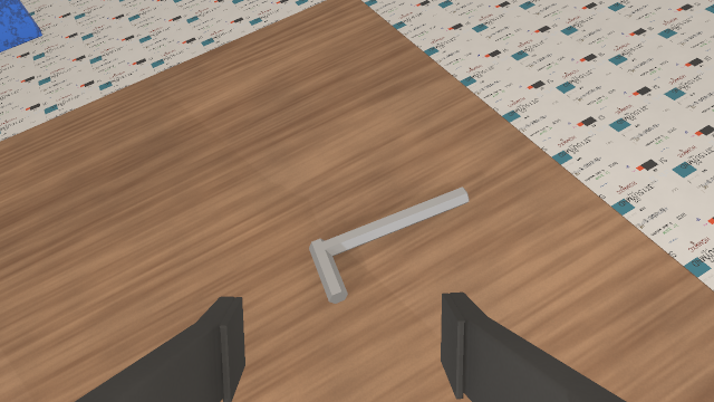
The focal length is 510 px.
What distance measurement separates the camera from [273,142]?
1.076 feet

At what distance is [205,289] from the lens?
0.266 metres

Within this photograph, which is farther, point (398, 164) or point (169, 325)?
point (398, 164)

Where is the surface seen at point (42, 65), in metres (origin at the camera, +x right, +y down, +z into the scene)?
(-1.205, -0.520, 1.974)

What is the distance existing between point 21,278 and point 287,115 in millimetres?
182

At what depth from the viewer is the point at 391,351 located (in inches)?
9.08

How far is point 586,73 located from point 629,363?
1.465 meters

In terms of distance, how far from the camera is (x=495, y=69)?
5.132 feet

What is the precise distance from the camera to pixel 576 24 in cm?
164.5

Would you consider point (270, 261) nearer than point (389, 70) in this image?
Yes

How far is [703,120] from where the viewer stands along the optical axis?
1321 millimetres

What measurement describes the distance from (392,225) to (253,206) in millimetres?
85

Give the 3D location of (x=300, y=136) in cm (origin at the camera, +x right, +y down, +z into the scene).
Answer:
(-3.6, -4.1, 32.8)

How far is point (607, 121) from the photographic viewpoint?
4.485ft

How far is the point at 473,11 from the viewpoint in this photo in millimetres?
1772

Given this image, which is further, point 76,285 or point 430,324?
point 76,285

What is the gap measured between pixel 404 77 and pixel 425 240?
0.134 metres
